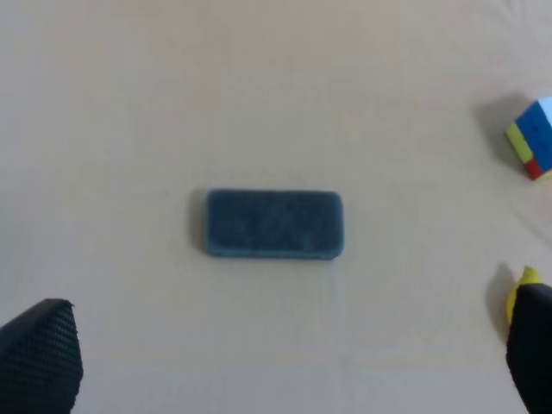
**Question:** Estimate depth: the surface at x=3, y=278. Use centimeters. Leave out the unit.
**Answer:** 41.0

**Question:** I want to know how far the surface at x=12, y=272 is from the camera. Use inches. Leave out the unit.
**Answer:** 16.2

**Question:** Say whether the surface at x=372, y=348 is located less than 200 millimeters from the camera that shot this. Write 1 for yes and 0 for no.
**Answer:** 0

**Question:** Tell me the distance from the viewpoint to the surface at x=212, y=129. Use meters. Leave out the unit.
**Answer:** 0.466

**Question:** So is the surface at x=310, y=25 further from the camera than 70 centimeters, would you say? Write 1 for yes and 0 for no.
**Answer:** 0

